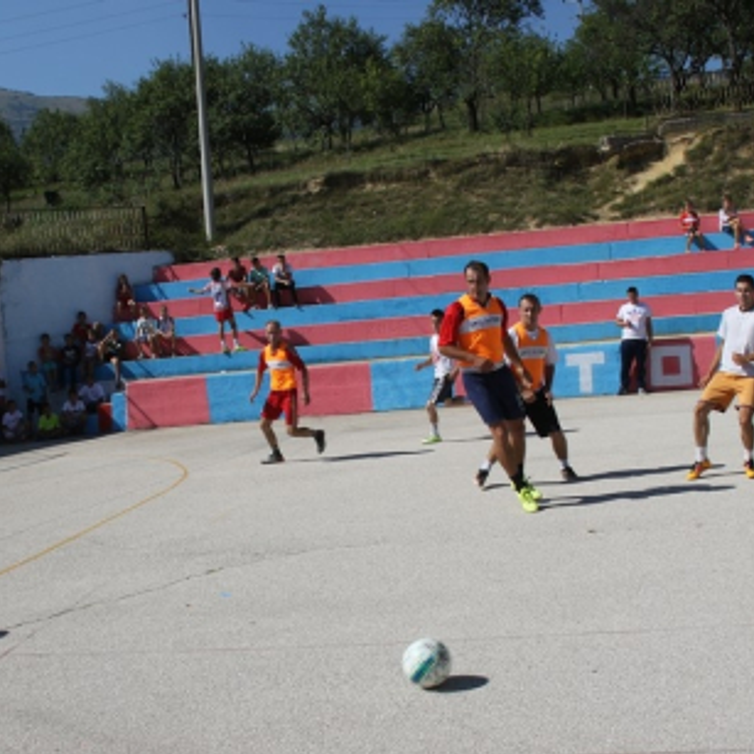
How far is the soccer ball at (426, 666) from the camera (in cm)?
498.0
